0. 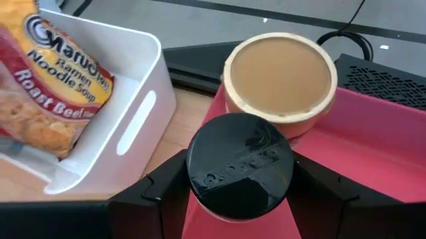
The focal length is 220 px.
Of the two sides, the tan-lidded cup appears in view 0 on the right.
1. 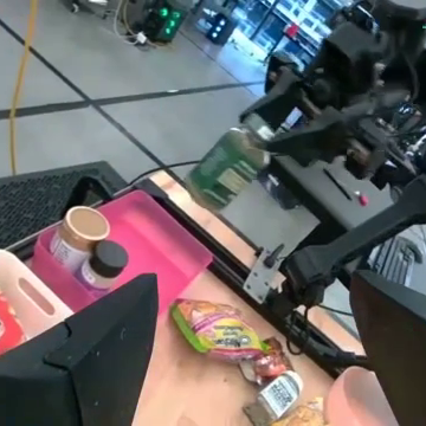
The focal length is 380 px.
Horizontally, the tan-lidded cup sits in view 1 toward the left.
